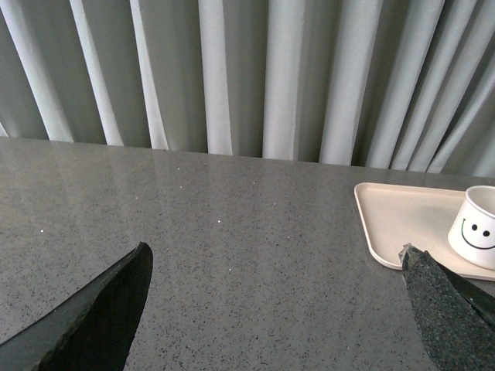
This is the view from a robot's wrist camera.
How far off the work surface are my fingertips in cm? 23.5 centimetres
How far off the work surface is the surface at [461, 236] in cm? 3.2 centimetres
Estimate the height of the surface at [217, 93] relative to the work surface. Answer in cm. 14.5 centimetres
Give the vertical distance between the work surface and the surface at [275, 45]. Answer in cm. 23.9 centimetres
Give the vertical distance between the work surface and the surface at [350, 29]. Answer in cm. 26.9 centimetres
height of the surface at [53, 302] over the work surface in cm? 0.0 centimetres
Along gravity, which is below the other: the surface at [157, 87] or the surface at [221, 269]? the surface at [221, 269]
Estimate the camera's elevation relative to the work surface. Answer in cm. 30.6 centimetres
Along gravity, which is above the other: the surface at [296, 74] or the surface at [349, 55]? the surface at [349, 55]
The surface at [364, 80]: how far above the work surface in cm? 18.6 centimetres
